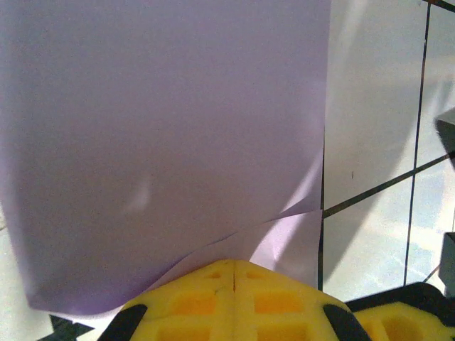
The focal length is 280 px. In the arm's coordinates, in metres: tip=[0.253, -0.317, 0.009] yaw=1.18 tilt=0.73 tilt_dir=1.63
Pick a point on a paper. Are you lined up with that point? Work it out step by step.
Paper: pixel (161, 124)
Where the gripper would land, going straight down: (227, 272)
Error right in the picture ≈ -0.021 m
Error up in the picture ≈ 0.050 m
Picture right, in the arm's axes = (cos(yaw), sin(yaw)) = (cos(1.18), sin(1.18)) = (0.381, 0.925)
Picture up, in the arm's axes = (-sin(yaw), cos(yaw)) = (-0.925, 0.381)
Move = error right · picture right + error up · picture up = -0.021 · (0.381, 0.925) + 0.050 · (-0.925, 0.381) = (-0.054, 0.000) m
Target = tip + move = (0.253, -0.317) + (-0.054, 0.000) = (0.199, -0.317) m
Distance to move = √((-0.054)² + 0.000²) = 0.054 m
Lined up (within 0.02 m)? 0.054 ≥ 0.02, so no
